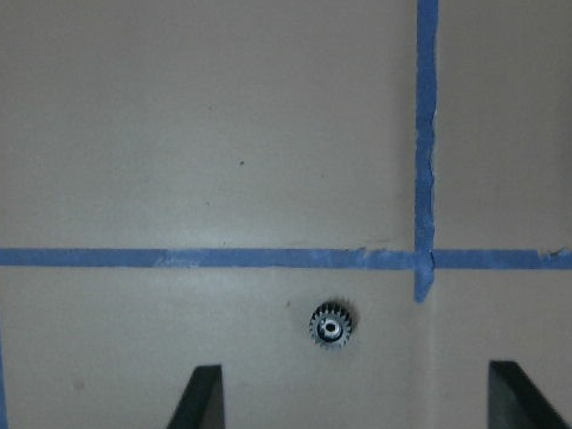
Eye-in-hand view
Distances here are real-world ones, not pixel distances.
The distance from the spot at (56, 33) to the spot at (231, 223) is 14 cm.
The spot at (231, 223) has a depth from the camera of 29 cm.
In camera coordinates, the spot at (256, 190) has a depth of 29 cm.
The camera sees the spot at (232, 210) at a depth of 29 cm.
